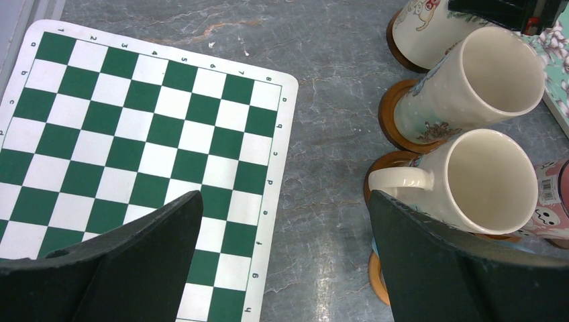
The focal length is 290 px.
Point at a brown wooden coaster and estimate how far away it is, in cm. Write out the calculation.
Location: (378, 285)
Edge pixels: (371, 255), (382, 301)
Size in the image = √((382 − 371)² + (301 − 255)²) = 47 px
Actual size ≈ 5.4 cm
Distance from the camera = focal length × actual size / size in the image = 290 × 5.4 / 47 = 33.3 cm
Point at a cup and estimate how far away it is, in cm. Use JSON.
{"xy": [482, 87], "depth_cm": 32.2}
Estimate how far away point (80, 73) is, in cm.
34.6
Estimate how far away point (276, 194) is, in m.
0.358
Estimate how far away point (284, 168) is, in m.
0.368
